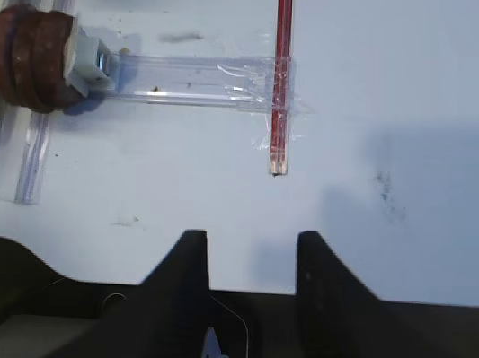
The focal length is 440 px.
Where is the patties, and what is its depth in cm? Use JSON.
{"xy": [27, 56], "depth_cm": 25.7}
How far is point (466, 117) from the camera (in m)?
0.30
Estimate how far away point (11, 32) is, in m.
0.26
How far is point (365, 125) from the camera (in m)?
0.30
